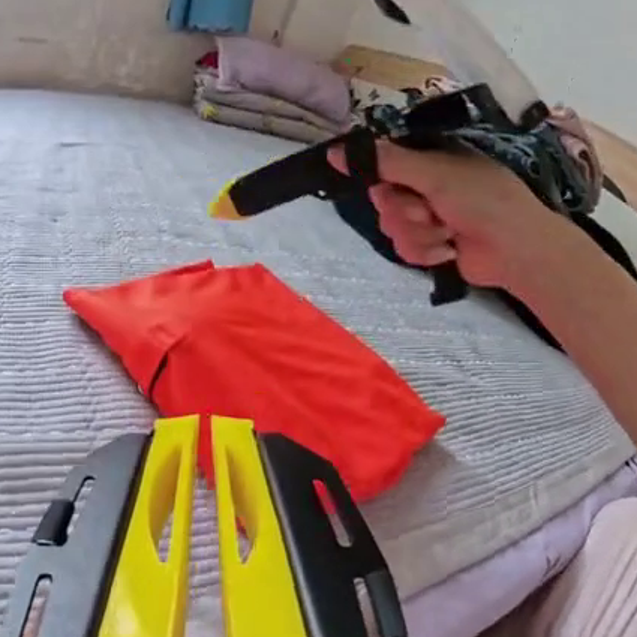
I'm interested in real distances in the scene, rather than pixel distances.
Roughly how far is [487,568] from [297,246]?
1.815ft

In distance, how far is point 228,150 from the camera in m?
1.203

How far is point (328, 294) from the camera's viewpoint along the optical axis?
59.5 centimetres

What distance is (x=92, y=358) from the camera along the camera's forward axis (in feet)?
1.001

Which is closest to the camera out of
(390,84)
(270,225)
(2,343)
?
(2,343)

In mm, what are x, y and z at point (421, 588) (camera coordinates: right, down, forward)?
(86, 189, 265)

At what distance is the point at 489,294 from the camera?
951 mm

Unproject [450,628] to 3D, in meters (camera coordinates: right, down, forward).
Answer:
(0.111, 0.217, 0.252)

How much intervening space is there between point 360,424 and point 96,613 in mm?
294

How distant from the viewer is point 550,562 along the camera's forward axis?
0.356 meters

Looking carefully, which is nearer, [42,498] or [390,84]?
[42,498]

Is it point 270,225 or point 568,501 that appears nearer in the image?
point 568,501

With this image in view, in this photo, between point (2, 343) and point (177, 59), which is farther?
point (177, 59)

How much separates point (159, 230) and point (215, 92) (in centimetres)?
128.8

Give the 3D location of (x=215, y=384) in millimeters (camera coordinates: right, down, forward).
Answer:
(-75, 47, 300)

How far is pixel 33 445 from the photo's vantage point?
21.5 centimetres

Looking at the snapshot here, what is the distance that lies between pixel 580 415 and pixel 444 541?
0.474m

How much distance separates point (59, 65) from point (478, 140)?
1764 mm

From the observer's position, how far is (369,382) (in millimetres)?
376

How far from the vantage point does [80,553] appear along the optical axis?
62 millimetres

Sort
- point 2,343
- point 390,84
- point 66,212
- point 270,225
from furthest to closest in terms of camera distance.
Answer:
1. point 390,84
2. point 270,225
3. point 66,212
4. point 2,343

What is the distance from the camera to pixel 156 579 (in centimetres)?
6.2

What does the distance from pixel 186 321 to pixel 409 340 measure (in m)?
0.326
